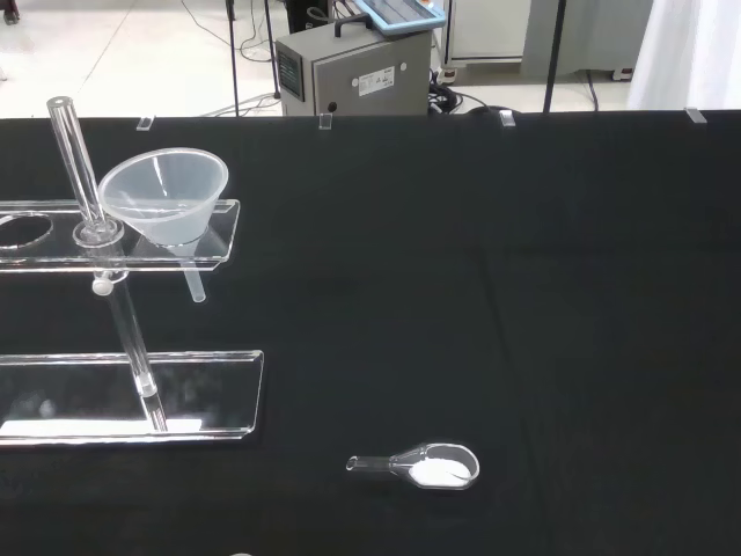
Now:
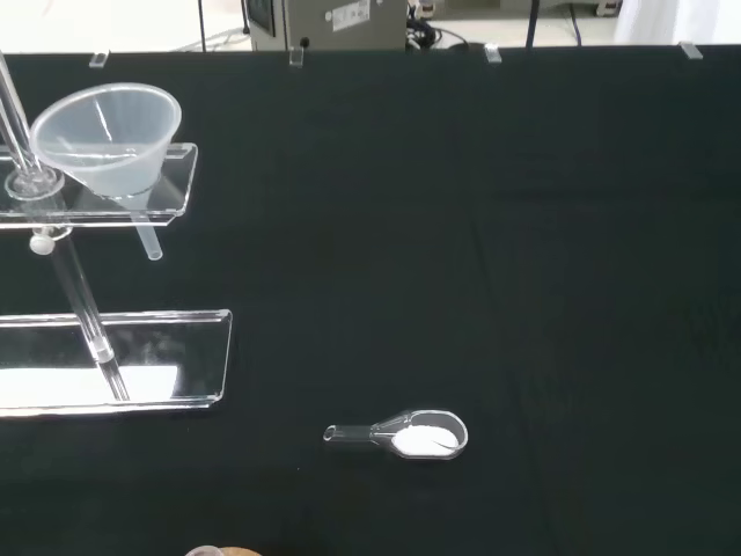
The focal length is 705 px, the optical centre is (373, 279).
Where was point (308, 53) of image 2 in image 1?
[336, 119]
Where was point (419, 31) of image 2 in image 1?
[441, 96]
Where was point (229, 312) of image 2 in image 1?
[261, 352]
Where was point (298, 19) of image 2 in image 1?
[326, 85]
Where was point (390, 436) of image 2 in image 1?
[408, 467]
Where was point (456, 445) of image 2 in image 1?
[469, 476]
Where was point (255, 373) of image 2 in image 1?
[284, 408]
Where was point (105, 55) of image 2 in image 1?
[151, 119]
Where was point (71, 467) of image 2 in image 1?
[116, 490]
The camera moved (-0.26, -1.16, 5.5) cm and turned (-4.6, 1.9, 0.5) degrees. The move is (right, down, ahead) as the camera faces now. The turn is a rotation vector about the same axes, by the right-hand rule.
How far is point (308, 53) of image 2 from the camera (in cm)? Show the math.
Same point in image 1: (336, 119)
Lens distortion: small
Corrected for the turn = (336, 119) rotated by (4.6, -1.9, -0.5) degrees = (310, 58)
Shift in y = 58 - 53 = 5 px, too small to triangulate
Estimated depth: about 97.5 cm
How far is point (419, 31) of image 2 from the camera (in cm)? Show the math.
Same point in image 1: (441, 96)
Lens distortion: small
Corrected for the turn = (441, 96) rotated by (4.6, -1.9, -0.5) degrees = (417, 34)
Shift in y = 34 - 31 = 3 px, too small to triangulate
Estimated depth: about 224.6 cm
